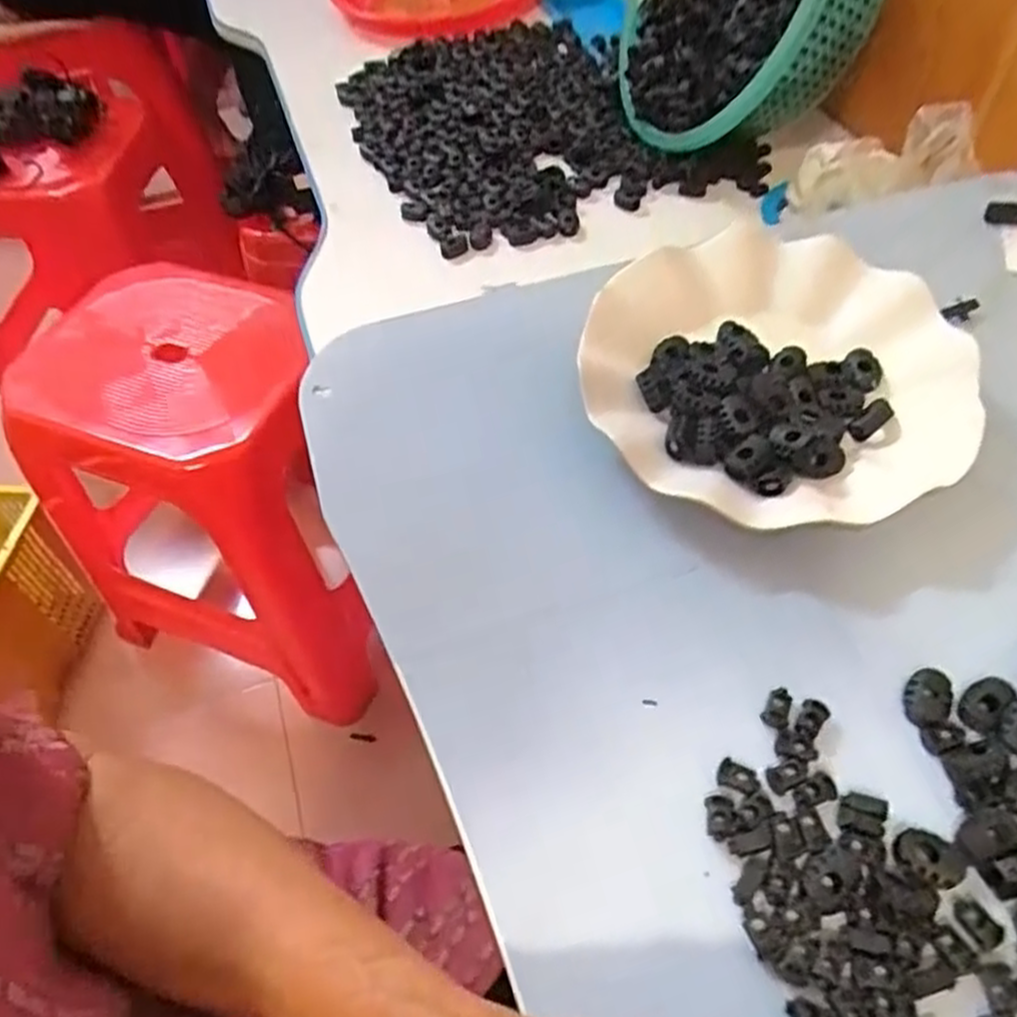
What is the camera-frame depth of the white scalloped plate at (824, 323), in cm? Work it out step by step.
Opposite edges: (578, 374), (980, 374)
Real size across the view ≈ 19.2 cm
Apparent size = 980 − 578 = 402 px
Focal length ≈ 780 px
Distance = focal length × real size / apparent size = 780 × 19.2 / 402 = 37.3 cm
